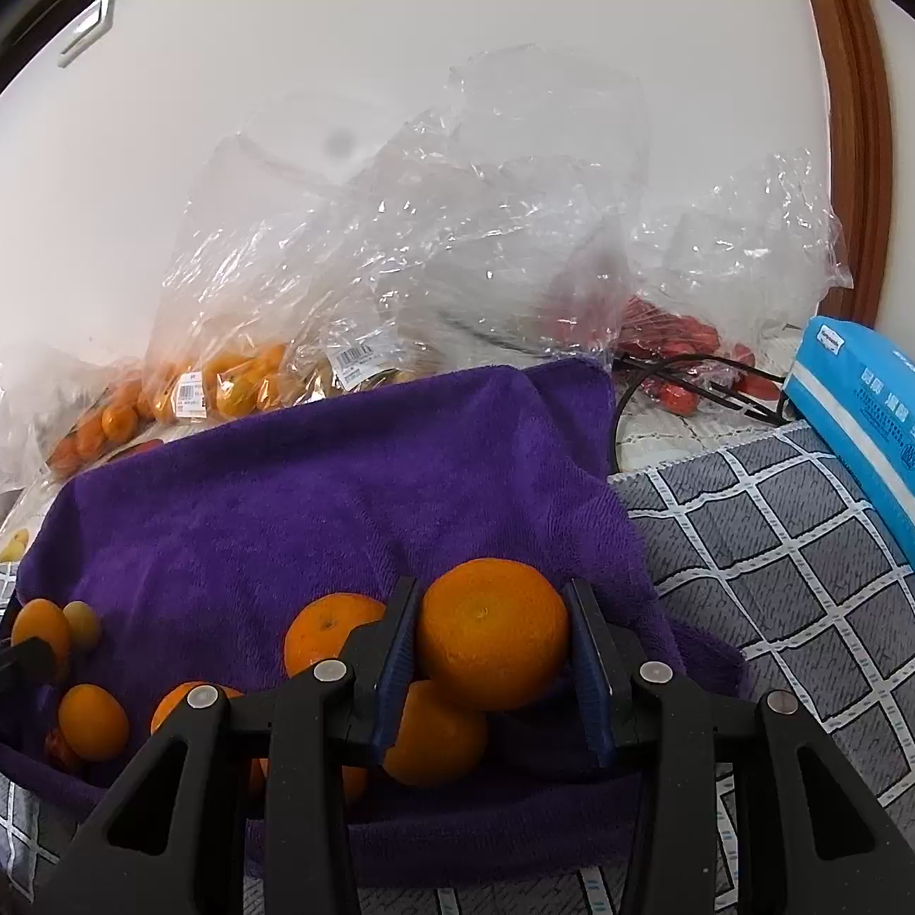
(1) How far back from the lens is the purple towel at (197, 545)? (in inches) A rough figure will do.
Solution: approximately 7in
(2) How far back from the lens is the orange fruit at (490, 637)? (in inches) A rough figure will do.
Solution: approximately 4in
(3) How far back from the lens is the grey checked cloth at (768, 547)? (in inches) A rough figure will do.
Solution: approximately 6in
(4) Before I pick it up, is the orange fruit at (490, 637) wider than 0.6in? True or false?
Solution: true
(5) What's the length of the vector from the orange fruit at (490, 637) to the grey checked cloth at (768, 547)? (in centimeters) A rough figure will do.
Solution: approximately 14cm
